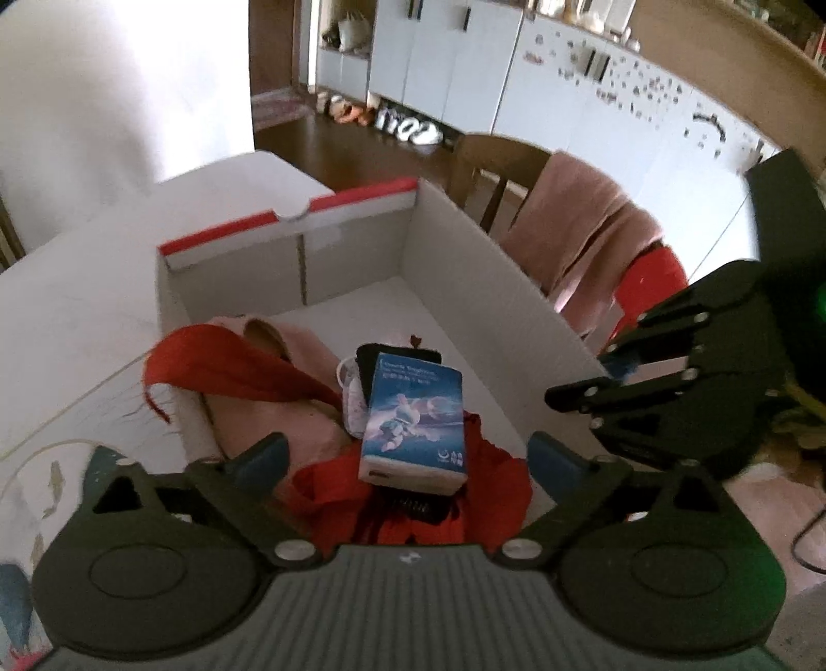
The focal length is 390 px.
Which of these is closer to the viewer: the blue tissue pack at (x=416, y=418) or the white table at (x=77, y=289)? The blue tissue pack, by the look of it.
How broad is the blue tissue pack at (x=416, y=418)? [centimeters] It's about 5.0 cm across.
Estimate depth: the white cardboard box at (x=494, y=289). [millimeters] Roughly 271 mm.
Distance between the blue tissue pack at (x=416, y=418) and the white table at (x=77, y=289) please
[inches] Around 16.0 in.
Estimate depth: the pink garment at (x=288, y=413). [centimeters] 22.6 cm from the camera.
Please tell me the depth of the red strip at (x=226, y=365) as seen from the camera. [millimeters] It's about 192 mm away.
